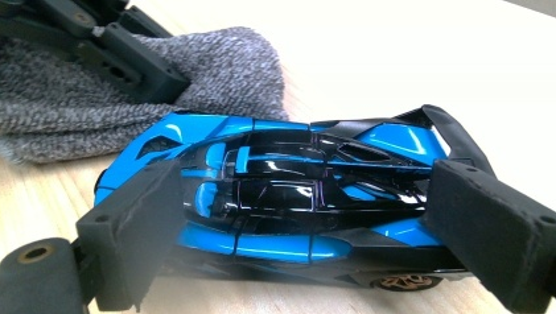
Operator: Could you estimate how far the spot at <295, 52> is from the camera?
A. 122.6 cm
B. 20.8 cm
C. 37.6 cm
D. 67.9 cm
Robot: B.
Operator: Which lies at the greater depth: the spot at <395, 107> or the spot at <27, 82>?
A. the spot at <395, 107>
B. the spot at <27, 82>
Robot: A.
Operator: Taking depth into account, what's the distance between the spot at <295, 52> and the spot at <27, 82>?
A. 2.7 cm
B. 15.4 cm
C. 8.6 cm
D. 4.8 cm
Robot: B.
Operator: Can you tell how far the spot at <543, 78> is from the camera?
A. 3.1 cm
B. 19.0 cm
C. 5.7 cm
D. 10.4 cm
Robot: B.
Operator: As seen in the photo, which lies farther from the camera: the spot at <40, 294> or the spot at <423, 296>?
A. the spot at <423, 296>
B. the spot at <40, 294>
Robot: A.
